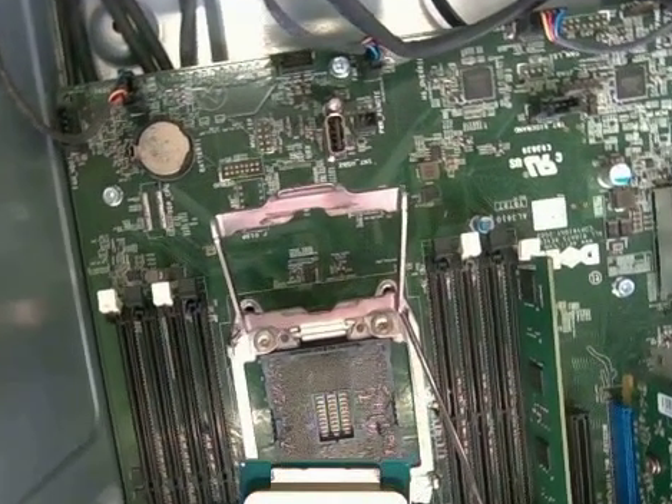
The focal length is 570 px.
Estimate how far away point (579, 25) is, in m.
0.217
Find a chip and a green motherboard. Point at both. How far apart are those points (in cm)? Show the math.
Chip: at (629, 76), depth: about 21.8 cm
Green motherboard: at (538, 199), depth: about 22.4 cm
Offset in the image plane: about 5.8 cm
Depth offset = 22.4 - 21.8 = 0.6 cm
Distance = sqrt(offset in the image plane^2 + depth offset^2) = sqrt(5.8^2 + 0.6^2) = 5.8 cm
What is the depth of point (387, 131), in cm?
22.2
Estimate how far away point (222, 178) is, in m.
0.225
